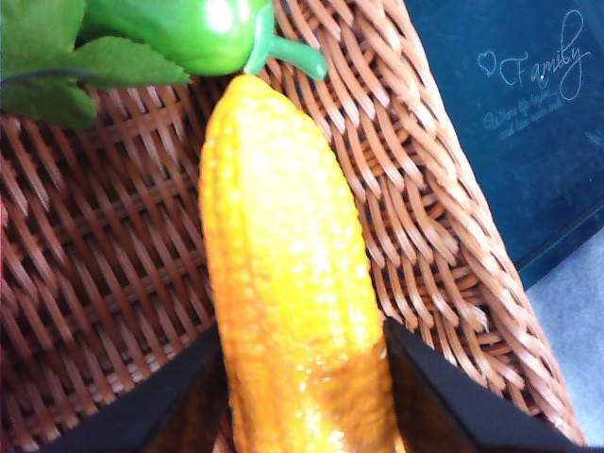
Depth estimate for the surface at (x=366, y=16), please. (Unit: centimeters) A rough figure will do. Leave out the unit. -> 11
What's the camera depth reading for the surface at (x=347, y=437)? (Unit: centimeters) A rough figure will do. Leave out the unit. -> 9
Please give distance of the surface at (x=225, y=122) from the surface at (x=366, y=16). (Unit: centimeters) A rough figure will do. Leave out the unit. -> 4
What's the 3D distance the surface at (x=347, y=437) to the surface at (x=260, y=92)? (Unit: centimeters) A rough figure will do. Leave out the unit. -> 8
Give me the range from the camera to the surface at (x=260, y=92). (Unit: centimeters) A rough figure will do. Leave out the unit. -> 10
